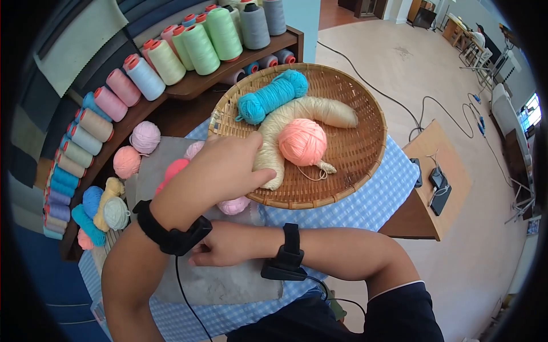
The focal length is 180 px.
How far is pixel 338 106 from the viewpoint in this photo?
316mm

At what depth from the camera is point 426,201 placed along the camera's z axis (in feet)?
1.558

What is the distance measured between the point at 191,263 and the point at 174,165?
6.50 inches

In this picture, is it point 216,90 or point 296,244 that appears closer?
point 296,244

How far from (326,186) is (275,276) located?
17.2 centimetres

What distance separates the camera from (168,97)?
1.072ft

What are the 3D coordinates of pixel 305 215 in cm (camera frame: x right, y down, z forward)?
(4.8, 8.5, 30.3)

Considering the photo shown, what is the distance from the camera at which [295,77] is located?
0.310m

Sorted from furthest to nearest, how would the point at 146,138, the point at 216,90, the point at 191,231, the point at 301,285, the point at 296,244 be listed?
the point at 216,90 > the point at 146,138 > the point at 301,285 > the point at 296,244 > the point at 191,231

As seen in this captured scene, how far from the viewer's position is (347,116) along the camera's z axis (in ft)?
1.021

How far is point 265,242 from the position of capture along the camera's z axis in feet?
0.740

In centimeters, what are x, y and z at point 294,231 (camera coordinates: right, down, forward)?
(2.3, 9.5, 24.7)

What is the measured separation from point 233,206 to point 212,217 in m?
0.080

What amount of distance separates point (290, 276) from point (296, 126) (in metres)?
0.241

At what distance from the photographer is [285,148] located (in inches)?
11.04

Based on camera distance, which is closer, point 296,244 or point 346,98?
point 296,244

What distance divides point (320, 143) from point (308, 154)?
26 mm

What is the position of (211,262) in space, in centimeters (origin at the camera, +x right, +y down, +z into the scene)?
(-9.9, 14.0, 21.9)

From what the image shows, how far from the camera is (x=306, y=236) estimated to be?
23.6 cm

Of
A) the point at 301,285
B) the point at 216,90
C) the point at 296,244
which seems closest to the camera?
the point at 296,244

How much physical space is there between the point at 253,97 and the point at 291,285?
1.144 ft

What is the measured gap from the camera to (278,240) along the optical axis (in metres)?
0.227

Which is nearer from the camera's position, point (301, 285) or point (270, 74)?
point (301, 285)
